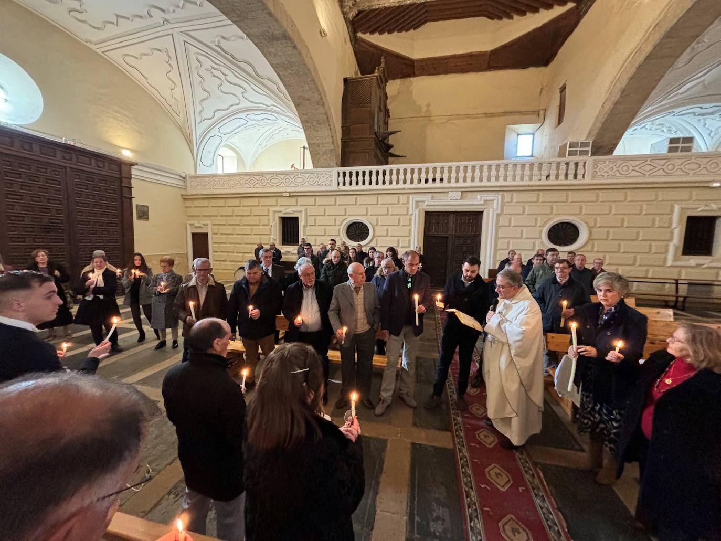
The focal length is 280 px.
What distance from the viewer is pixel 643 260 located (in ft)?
29.0

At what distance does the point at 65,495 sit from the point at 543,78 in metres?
18.5

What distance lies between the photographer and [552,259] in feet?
16.4

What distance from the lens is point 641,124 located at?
571 inches

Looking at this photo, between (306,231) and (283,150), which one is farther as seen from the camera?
(283,150)

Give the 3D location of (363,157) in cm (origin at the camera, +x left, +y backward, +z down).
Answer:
(-12, -1123, -456)

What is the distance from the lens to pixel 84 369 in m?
1.67

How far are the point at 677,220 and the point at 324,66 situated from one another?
1215 centimetres

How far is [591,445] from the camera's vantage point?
2.40 metres

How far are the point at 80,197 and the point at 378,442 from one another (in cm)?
1128

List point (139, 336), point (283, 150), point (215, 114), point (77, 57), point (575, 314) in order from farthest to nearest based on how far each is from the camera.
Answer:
point (283, 150) → point (215, 114) → point (77, 57) → point (139, 336) → point (575, 314)

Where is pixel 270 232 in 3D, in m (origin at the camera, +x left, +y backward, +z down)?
(3.79, -11.75, -1.59)

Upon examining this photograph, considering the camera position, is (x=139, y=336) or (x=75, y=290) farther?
(x=139, y=336)

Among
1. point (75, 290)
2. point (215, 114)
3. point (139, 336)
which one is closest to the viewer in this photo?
point (75, 290)

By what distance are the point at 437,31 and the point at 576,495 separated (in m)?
17.8

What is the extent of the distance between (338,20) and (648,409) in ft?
47.8

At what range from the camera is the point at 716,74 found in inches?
406

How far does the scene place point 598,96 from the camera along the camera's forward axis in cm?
896

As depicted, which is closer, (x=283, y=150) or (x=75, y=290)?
(x=75, y=290)

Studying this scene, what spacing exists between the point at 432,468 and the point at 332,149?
10488 millimetres

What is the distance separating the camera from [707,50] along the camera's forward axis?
28.4ft

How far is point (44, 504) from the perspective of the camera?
430 mm

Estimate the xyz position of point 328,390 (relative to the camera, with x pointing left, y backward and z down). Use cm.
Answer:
(41, -359, 154)
